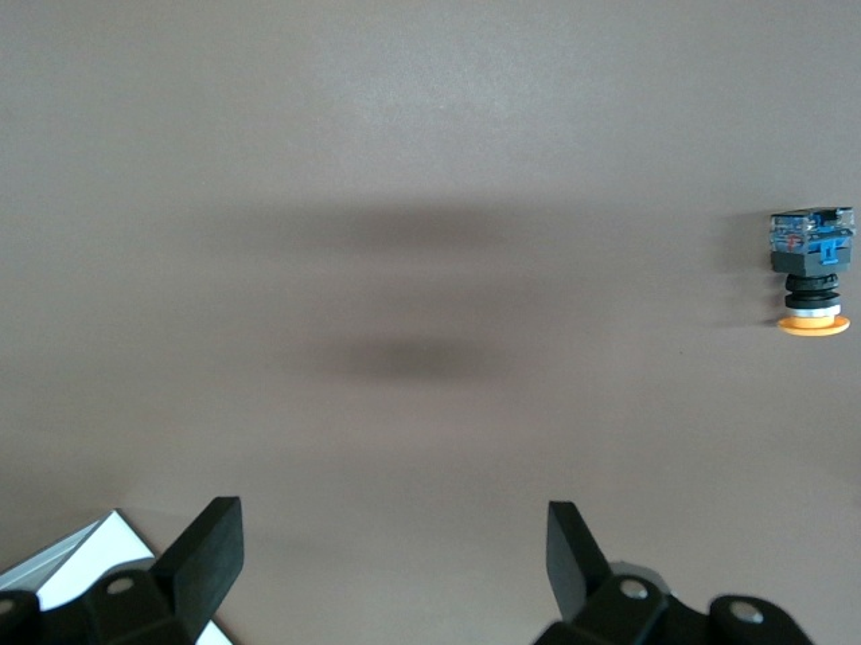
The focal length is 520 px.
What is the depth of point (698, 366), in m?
0.380
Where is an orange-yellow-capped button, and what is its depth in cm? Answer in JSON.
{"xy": [810, 269], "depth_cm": 32.1}
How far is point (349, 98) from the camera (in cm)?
32.7
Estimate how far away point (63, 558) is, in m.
0.382
